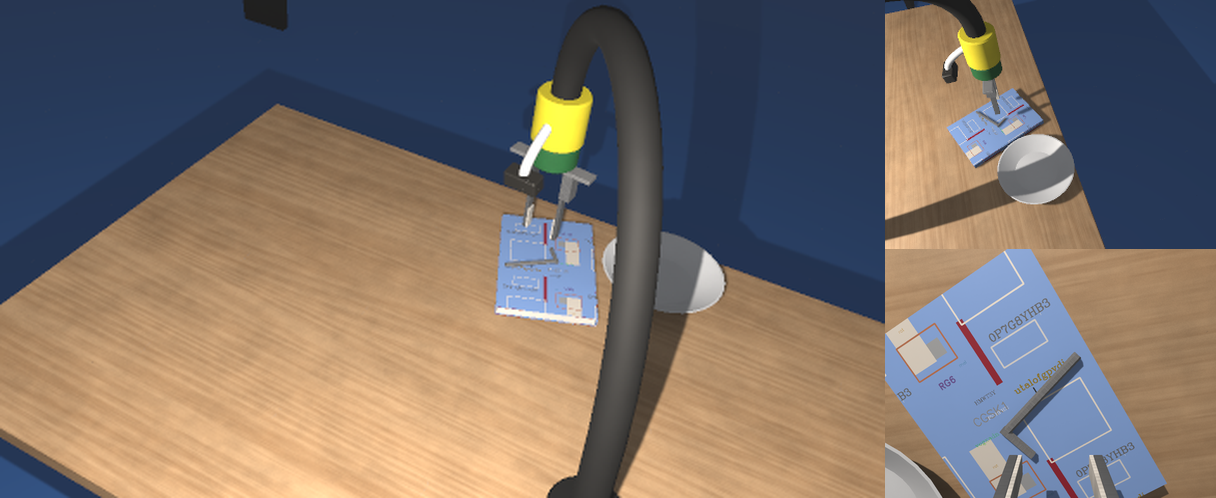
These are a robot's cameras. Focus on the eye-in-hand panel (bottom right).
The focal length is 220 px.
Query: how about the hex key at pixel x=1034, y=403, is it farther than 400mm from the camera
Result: No
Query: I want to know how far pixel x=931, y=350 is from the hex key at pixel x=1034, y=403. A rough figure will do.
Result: 85mm
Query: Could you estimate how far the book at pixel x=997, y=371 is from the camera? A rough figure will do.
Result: 164mm
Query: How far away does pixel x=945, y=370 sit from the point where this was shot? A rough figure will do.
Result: 165mm
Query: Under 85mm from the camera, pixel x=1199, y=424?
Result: No
